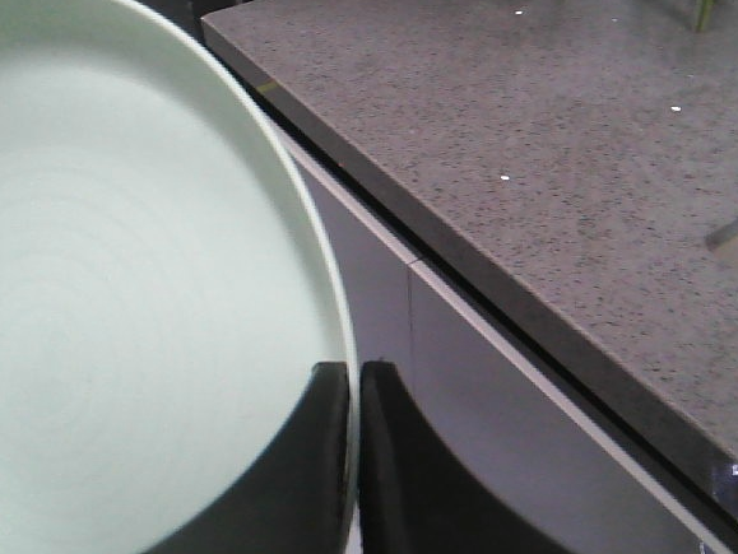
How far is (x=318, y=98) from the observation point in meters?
0.599

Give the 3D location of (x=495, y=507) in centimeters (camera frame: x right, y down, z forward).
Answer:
(1.4, 2.6, 7.4)

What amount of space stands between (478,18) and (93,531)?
70.4 centimetres

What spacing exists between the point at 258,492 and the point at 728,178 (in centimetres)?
47.5

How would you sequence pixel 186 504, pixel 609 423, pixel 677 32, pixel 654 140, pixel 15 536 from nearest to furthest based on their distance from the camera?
1. pixel 15 536
2. pixel 186 504
3. pixel 609 423
4. pixel 654 140
5. pixel 677 32

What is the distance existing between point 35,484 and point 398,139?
0.448 metres

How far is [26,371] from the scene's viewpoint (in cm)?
15.4

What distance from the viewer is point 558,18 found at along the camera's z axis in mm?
689

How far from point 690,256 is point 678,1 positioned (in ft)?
1.420

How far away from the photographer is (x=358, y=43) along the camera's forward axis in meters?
0.682

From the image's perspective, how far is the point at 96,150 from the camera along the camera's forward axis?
0.496ft

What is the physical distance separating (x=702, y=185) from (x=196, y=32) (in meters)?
0.708

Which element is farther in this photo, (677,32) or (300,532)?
(677,32)

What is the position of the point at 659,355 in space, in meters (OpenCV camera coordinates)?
(0.155, 0.042, 0.346)

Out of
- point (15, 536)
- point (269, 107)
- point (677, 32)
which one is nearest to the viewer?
point (15, 536)

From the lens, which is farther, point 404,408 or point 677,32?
point 677,32

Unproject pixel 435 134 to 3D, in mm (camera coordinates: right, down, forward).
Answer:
(56, -122, 533)

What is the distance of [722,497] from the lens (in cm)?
31.1

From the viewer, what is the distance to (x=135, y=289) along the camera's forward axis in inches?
5.89

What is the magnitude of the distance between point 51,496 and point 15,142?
8.6 centimetres

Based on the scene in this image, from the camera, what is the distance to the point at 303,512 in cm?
7.1

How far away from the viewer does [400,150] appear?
519mm

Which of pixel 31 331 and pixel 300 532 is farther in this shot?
pixel 31 331
